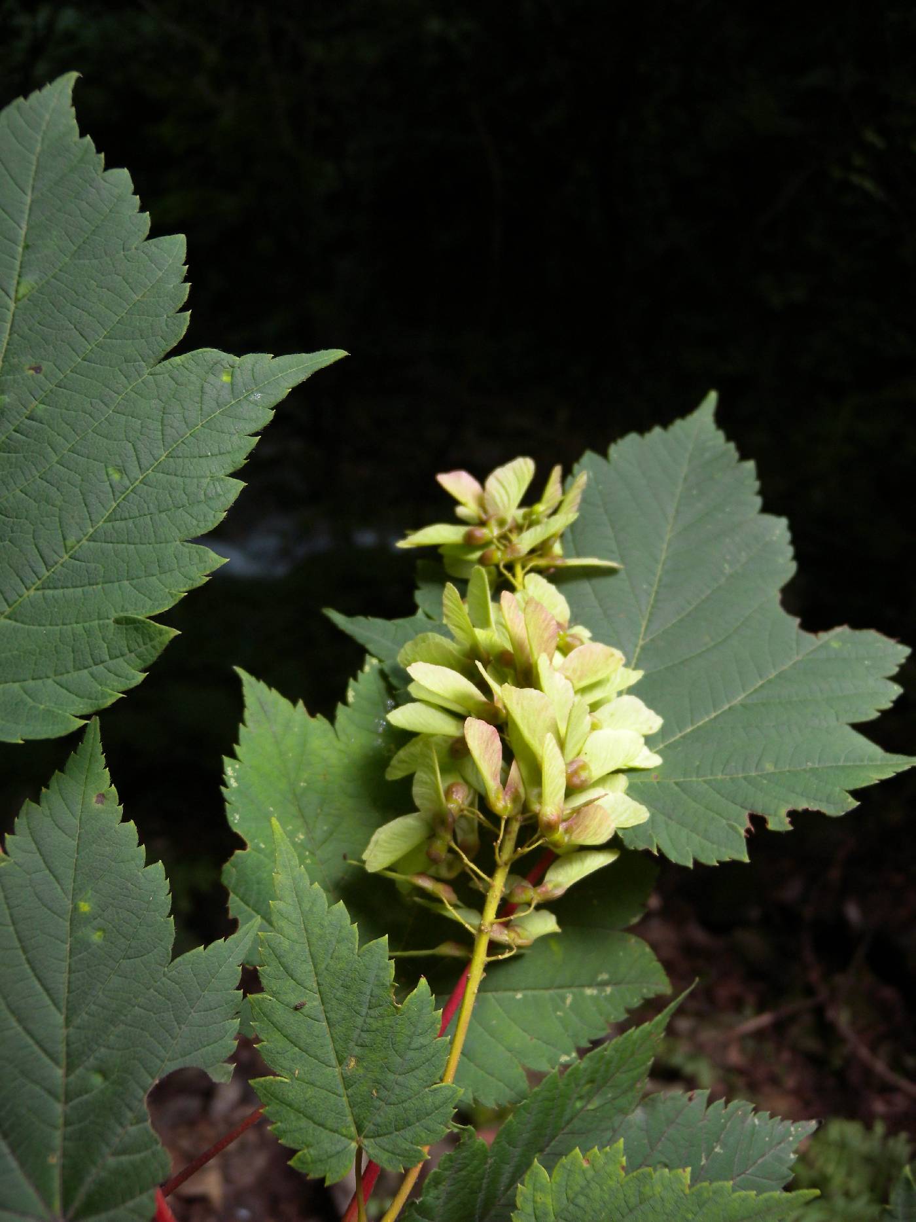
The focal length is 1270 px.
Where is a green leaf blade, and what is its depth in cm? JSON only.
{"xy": [342, 1039], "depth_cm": 22.9}
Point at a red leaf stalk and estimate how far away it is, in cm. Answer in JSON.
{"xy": [211, 1154], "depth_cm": 24.4}
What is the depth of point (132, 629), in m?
0.25
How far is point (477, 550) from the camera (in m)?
0.31
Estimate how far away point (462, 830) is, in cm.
26.0
